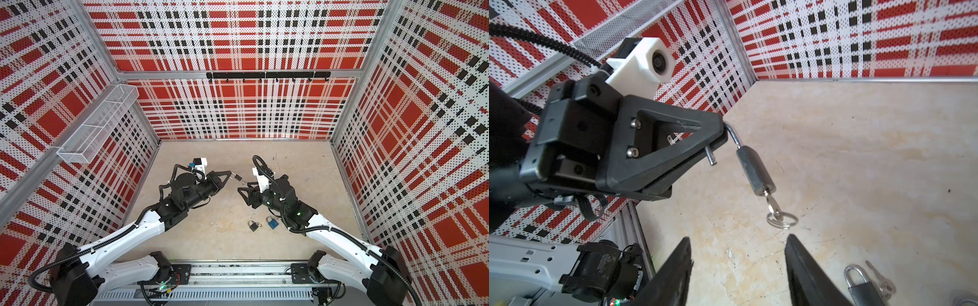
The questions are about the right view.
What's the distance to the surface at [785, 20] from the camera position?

56.8 cm

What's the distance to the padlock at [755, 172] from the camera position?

10.3 cm

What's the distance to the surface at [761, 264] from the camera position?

31.7 cm

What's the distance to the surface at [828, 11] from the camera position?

47.8 cm

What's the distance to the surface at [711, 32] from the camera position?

68.7 cm

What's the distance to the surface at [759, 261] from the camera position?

32.1 cm

